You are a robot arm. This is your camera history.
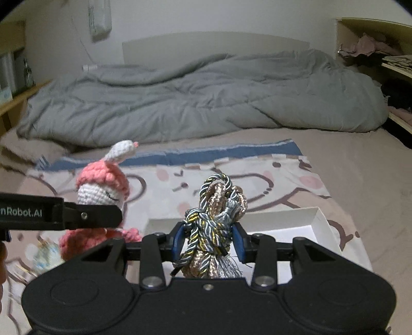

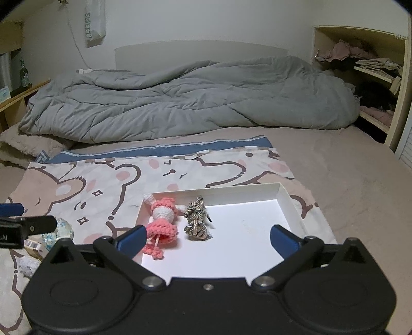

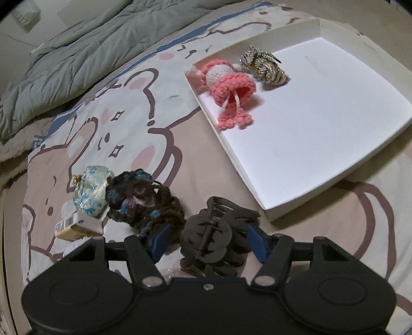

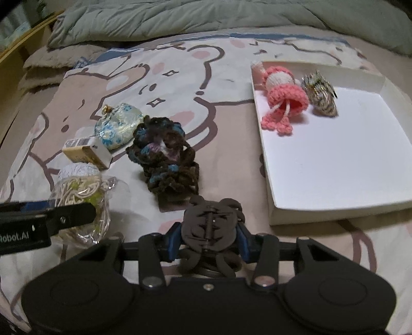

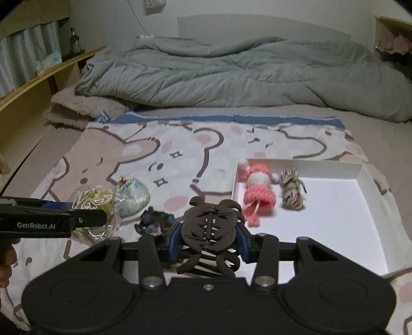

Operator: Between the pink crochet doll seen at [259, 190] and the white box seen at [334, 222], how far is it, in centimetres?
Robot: 17.4 cm
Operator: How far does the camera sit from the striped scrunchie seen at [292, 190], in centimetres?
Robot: 34.3 cm
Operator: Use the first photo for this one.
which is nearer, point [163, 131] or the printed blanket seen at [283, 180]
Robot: The printed blanket seen at [283, 180]
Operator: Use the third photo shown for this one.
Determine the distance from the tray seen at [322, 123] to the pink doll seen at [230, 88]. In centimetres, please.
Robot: 12.6 cm
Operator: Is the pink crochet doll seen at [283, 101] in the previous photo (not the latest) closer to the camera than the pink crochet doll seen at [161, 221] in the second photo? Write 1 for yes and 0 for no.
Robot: 1
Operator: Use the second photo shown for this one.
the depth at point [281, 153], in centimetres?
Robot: 64.2 cm
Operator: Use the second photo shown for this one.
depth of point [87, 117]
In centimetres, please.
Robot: 67.4 cm
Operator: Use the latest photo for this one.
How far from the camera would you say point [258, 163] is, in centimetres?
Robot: 41.1 cm
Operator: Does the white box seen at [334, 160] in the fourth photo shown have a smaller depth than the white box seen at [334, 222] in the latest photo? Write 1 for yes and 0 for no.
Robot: 1
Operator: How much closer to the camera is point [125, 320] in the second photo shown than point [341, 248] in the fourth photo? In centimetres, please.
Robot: 12.9 cm
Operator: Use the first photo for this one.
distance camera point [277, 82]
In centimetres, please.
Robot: 77.6 cm
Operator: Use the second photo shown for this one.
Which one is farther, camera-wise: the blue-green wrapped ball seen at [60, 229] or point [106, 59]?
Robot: Point [106, 59]
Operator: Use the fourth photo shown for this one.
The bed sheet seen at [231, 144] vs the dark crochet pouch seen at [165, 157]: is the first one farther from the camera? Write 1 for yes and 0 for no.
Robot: 1
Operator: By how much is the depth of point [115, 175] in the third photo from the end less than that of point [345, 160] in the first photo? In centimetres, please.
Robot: 22.2 cm
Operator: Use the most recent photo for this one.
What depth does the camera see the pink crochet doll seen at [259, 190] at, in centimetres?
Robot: 33.0 cm
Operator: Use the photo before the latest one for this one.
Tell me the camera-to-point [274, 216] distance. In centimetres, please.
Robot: 16.8 cm
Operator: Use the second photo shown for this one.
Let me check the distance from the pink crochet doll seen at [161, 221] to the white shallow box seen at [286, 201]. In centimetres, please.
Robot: 26.7 cm
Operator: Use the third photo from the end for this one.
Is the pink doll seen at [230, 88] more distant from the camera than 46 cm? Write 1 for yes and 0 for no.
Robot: 0
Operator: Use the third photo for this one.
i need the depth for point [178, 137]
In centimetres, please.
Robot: 27.8 cm
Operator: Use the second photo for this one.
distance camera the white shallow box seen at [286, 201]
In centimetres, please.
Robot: 40.2 cm
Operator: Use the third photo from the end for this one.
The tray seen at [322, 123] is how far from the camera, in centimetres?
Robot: 20.9 cm
